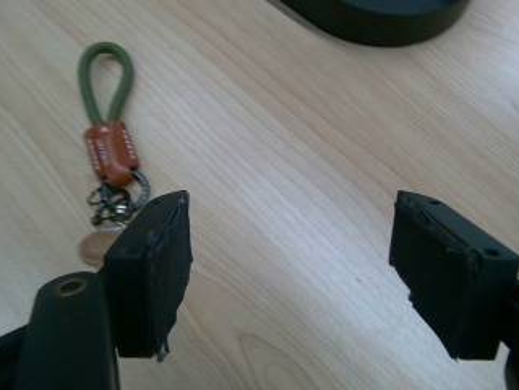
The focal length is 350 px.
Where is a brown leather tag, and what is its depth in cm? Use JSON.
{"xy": [107, 137], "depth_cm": 21.0}
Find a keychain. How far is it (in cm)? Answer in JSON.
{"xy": [114, 158], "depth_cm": 20.7}
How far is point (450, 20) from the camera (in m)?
0.241
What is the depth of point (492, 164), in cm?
22.0
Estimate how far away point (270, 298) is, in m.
0.193
